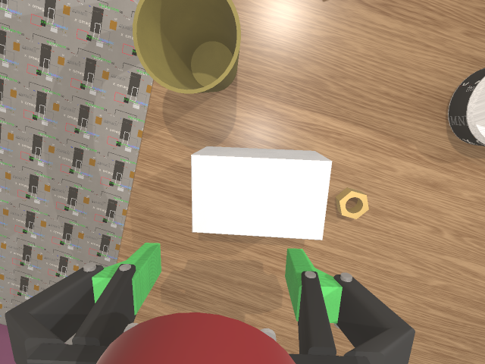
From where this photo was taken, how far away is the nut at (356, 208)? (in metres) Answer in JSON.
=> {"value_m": 0.314}
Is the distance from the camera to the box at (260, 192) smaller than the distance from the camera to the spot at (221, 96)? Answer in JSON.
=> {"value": true}
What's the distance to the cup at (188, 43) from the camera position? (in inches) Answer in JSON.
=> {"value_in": 10.4}
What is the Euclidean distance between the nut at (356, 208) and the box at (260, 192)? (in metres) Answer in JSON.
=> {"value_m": 0.144}
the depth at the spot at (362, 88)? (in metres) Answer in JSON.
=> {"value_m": 0.287}
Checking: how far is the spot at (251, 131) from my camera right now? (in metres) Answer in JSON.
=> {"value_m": 0.307}
